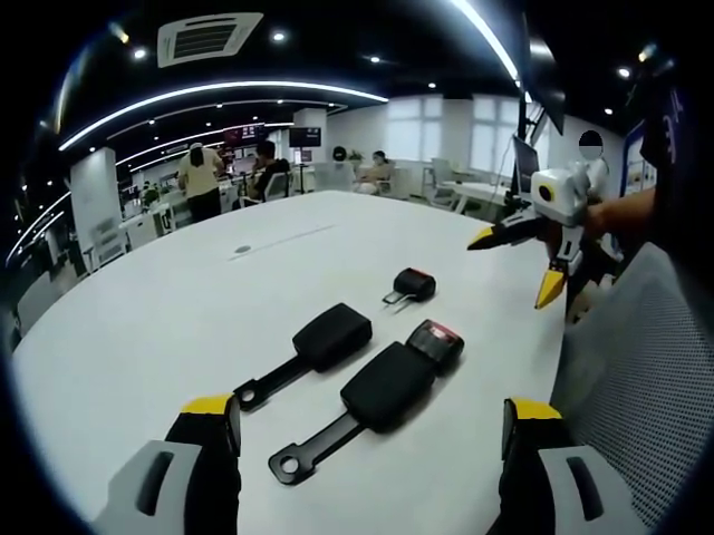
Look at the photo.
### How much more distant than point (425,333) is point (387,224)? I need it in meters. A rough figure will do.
Around 0.40 m.

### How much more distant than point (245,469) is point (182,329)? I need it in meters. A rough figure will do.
Around 0.13 m.

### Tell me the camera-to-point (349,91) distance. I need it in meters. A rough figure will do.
Around 3.97 m.

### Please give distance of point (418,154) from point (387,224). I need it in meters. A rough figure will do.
Around 4.68 m.

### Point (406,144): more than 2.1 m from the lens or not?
Yes.

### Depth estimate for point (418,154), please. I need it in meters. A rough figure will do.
Around 4.38 m.

